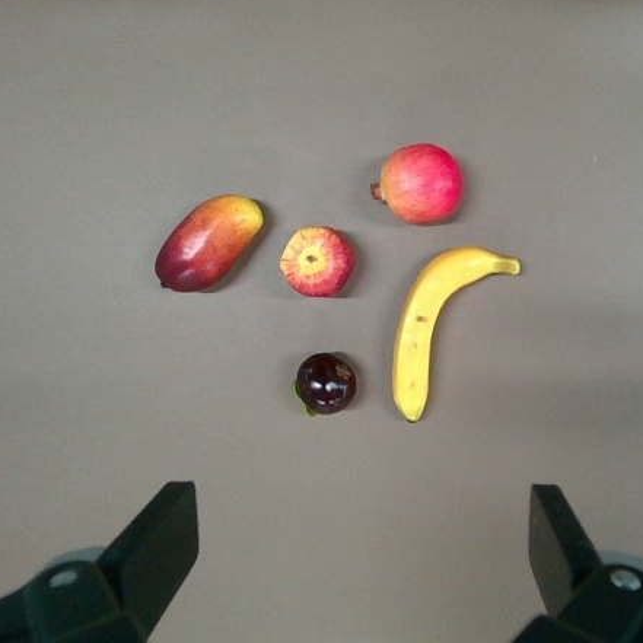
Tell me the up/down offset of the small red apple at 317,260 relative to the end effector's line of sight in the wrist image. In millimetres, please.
66mm up
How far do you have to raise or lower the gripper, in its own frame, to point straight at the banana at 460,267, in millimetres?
59mm up
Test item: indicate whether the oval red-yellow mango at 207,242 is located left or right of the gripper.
left
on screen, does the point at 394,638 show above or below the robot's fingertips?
below
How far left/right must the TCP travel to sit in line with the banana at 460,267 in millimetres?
69mm to the right
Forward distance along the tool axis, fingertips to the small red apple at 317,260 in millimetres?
369mm
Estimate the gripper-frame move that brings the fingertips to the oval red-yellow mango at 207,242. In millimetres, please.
173mm to the left, 83mm up and 385mm forward
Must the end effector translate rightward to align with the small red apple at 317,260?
no
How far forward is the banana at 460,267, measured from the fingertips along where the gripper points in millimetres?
389mm
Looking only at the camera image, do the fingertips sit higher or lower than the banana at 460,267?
lower
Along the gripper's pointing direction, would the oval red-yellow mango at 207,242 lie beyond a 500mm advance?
no
